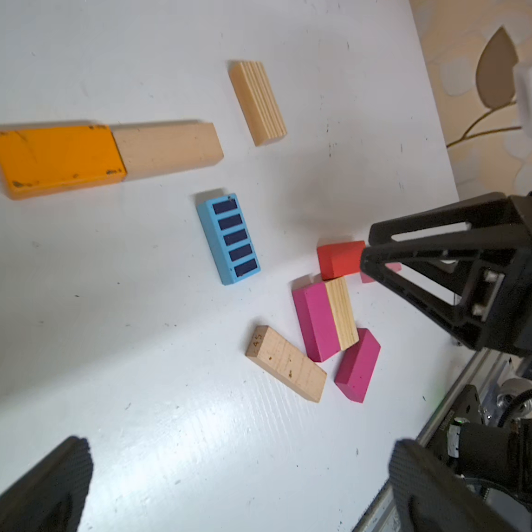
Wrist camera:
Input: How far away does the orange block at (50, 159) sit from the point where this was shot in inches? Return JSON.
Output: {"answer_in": 6}
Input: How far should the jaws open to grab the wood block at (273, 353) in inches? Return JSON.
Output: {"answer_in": 1}
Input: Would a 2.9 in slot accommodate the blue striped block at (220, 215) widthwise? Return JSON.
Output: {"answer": true}
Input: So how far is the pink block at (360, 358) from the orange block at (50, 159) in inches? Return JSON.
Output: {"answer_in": 11}
